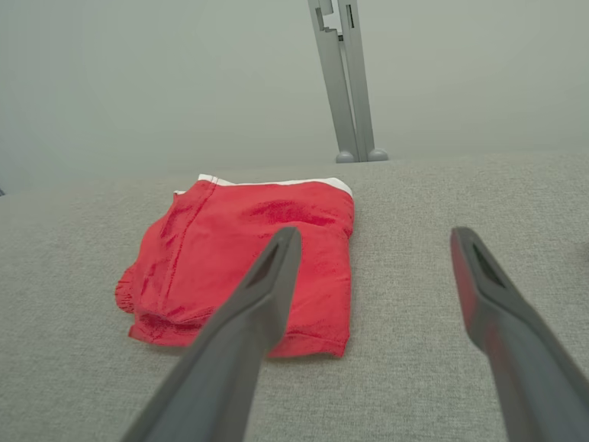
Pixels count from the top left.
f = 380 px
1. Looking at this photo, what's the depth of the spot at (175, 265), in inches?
The spot at (175, 265) is at a depth of 11 in.
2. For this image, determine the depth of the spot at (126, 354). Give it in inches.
The camera is separated from the spot at (126, 354) by 11 in.
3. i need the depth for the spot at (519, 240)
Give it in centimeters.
Looking through the camera, the spot at (519, 240) is about 27 cm away.
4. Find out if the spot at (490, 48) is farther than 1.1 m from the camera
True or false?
False.
